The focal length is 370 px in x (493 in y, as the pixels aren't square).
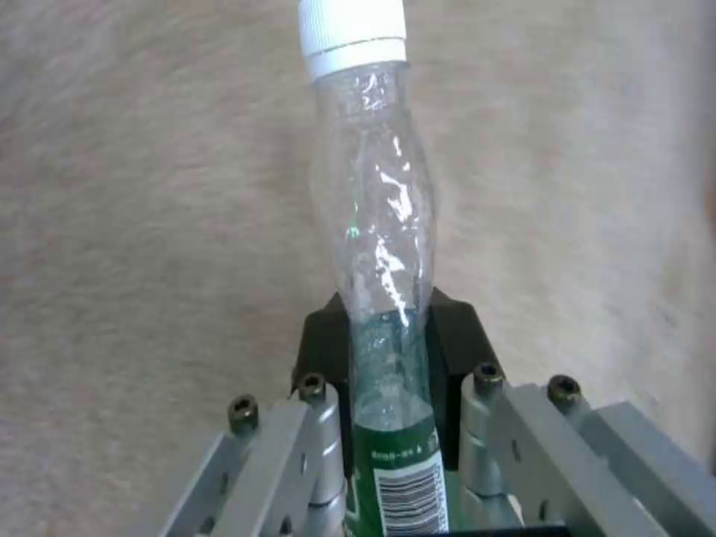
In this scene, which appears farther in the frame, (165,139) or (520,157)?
(520,157)

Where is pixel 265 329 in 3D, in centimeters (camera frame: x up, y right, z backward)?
(-2.4, -4.5, -18.0)

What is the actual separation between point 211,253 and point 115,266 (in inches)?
1.42

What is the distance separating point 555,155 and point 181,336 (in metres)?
0.300

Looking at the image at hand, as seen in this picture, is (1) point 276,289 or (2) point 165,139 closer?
(2) point 165,139

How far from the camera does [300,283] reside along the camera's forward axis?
188 mm

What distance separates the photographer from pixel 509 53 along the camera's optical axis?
0.870 feet

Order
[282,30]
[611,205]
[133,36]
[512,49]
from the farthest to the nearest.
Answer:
[611,205], [512,49], [282,30], [133,36]

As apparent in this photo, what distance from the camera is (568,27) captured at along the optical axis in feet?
1.002

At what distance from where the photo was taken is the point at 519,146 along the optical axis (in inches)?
11.06

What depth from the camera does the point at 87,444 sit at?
0.144 metres

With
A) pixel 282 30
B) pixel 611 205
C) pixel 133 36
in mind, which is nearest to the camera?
pixel 133 36

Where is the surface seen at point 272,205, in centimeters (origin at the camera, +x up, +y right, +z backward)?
(2.1, -4.1, -17.7)

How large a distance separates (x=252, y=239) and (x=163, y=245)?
37 millimetres

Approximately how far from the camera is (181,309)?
159 millimetres

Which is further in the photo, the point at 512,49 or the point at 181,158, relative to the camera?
the point at 512,49

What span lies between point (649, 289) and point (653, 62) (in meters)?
0.199

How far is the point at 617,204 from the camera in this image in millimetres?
381

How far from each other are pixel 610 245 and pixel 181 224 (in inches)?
15.92

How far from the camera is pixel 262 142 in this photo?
17.2 centimetres

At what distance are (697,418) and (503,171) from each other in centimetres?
59.8

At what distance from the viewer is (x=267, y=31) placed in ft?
0.553

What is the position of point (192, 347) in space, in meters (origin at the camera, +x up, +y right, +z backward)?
(-0.028, -0.073, -0.162)
